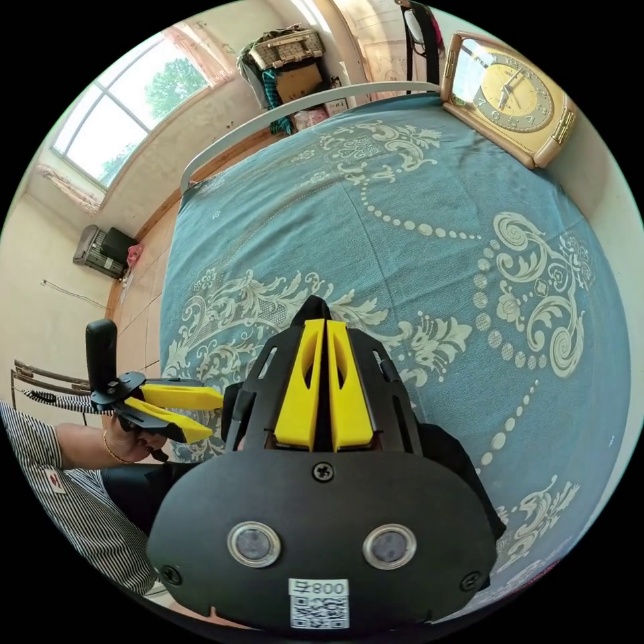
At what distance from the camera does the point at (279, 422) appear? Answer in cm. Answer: About 6.3 centimetres.
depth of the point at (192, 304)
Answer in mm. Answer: About 247 millimetres.
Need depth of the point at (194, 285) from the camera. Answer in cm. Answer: About 25.5 centimetres.
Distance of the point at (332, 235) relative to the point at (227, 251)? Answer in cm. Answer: About 16.1 centimetres.
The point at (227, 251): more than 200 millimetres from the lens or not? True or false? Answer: True.
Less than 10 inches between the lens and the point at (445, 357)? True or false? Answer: True.
